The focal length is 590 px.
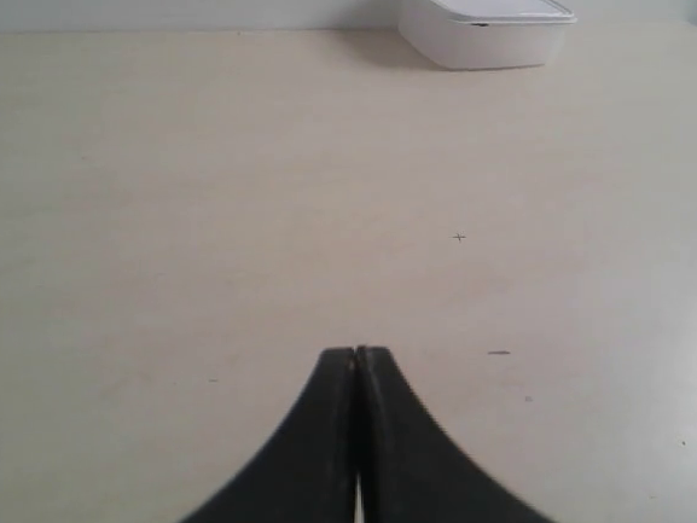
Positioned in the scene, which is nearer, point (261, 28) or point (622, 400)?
point (622, 400)

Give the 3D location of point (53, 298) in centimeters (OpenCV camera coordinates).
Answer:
(-16.1, 2.0, 33.0)

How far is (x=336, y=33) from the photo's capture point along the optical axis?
69.1 centimetres

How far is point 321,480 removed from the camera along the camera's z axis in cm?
7.3

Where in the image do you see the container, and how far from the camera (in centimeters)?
(485,21), 62.3 centimeters

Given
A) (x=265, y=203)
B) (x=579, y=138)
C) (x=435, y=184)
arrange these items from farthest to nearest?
(x=579, y=138) → (x=435, y=184) → (x=265, y=203)

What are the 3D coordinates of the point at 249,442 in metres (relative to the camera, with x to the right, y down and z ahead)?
(-0.046, 0.084, 0.284)

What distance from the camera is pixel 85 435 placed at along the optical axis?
274 mm

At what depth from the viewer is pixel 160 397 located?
294mm

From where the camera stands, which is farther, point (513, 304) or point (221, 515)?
point (513, 304)

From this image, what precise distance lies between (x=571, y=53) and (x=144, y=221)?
0.613 m

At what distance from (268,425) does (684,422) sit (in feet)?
0.747

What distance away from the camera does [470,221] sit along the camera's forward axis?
17.59 inches

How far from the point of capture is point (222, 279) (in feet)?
1.180

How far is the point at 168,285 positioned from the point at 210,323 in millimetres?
38

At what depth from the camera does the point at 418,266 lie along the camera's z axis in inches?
15.67

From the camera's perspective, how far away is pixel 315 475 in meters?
0.075

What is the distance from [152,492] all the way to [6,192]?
23.7cm
